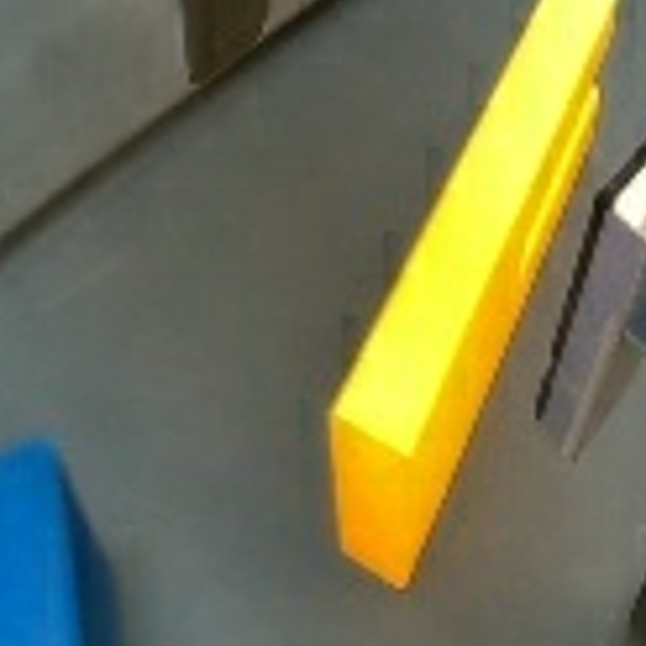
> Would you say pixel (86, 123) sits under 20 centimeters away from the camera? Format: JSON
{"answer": false}
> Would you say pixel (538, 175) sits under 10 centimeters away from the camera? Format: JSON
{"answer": false}
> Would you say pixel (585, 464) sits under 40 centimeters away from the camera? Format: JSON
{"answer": true}
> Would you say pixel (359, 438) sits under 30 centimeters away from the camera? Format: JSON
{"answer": true}
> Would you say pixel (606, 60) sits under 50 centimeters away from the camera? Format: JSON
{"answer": true}
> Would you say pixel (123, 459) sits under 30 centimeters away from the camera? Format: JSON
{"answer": true}
